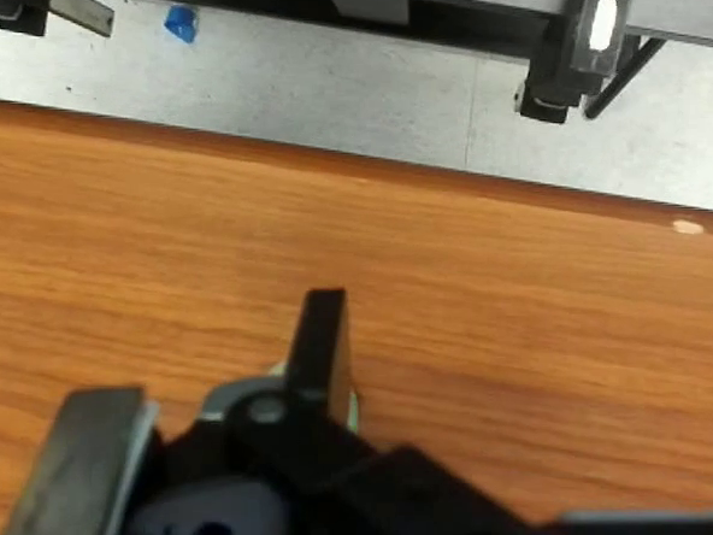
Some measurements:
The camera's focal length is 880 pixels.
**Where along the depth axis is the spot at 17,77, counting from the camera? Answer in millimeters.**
1082

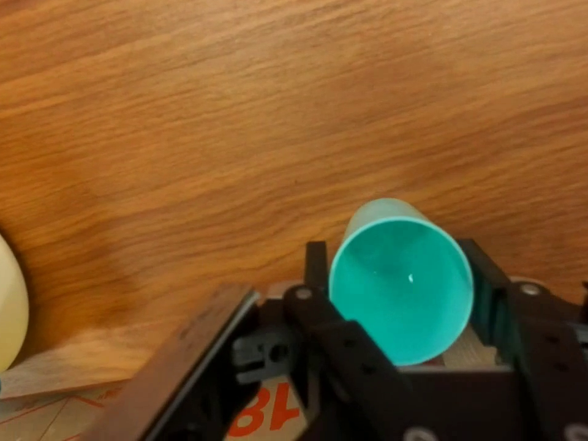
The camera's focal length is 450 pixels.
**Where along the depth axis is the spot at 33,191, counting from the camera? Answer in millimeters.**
240

